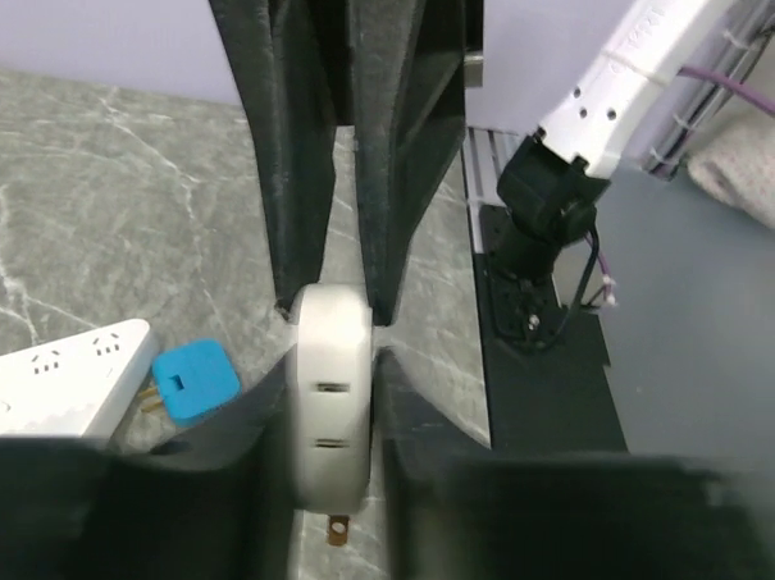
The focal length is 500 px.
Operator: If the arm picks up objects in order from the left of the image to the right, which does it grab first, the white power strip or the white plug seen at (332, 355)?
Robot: The white power strip
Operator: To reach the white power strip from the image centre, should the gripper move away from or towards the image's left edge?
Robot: Towards
